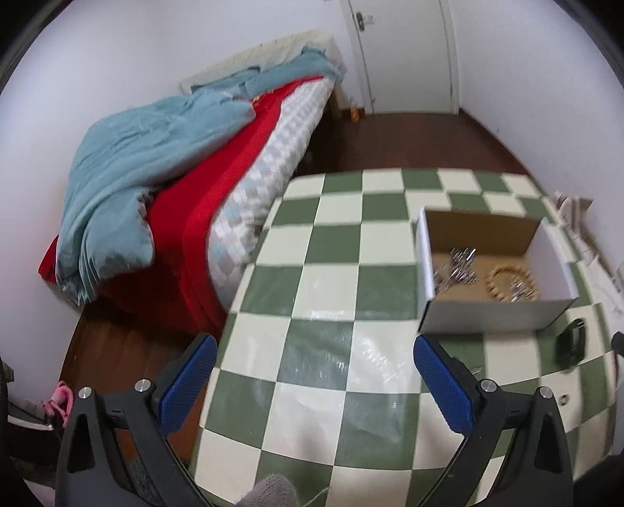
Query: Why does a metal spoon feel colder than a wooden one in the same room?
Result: Metal conducts heat away from your hand faster than wood does.
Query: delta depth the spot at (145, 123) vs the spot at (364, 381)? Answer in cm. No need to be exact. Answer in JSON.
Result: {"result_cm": 46}
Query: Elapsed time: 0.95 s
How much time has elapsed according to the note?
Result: 0.95 seconds
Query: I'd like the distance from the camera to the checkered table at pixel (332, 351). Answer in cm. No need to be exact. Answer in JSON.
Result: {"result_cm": 25}
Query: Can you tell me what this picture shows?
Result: It shows a bedroom seen from a gripper camera, with an open box of small items on a checkered surface and a bed beside it.
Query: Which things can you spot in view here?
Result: A bed, blue and red bedding, a checkered surface, an open box, a beaded loop, silvery metal items, a small black object, a door and two gripper fingers.
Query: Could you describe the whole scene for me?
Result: A surface with a green and white checkered covering fills the middle of the view, holding an open cardboard box with a beaded loop and some silvery metal items inside. To the left is a bed with blue and red bedding, and a closed white door stands at the back of the room. Two dark gripper fingers with blue pads reach in from the bottom.
